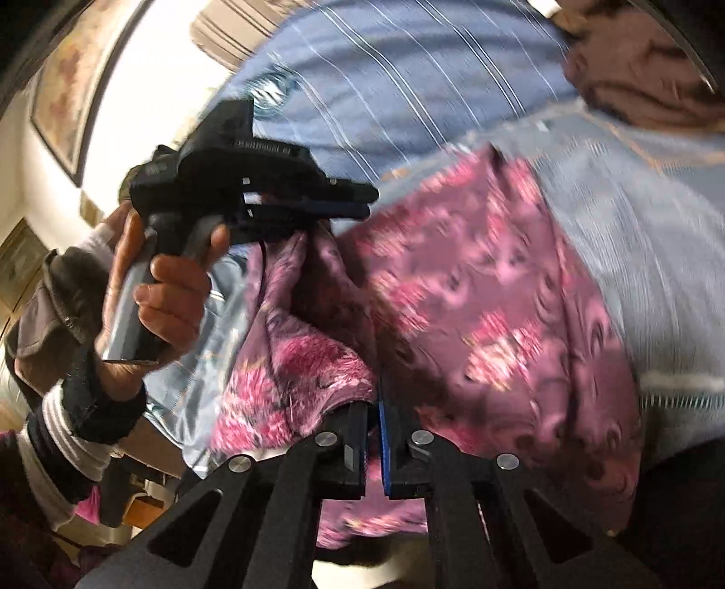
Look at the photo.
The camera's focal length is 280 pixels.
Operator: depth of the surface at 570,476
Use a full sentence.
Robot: Seen from the camera, the surface at 570,476 lies at a depth of 0.084 metres.
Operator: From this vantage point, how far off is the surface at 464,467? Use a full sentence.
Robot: The surface at 464,467 appears at a camera distance of 0.066 metres.
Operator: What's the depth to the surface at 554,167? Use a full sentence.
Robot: The surface at 554,167 is at a depth of 0.184 metres.
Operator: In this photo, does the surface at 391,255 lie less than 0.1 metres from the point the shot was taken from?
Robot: No.
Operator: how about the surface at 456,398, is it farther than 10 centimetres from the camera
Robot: Yes.
